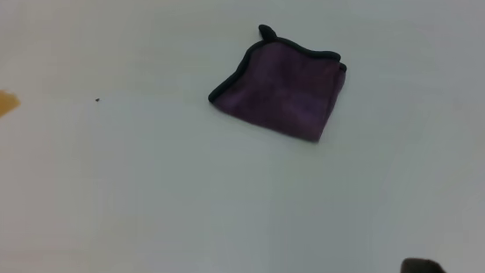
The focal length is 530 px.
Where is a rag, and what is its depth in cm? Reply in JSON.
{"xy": [283, 94], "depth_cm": 58.0}
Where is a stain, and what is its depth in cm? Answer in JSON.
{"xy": [0, 103], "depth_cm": 57.7}
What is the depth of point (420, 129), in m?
0.580
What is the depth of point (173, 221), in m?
0.511
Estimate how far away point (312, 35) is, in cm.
64.8
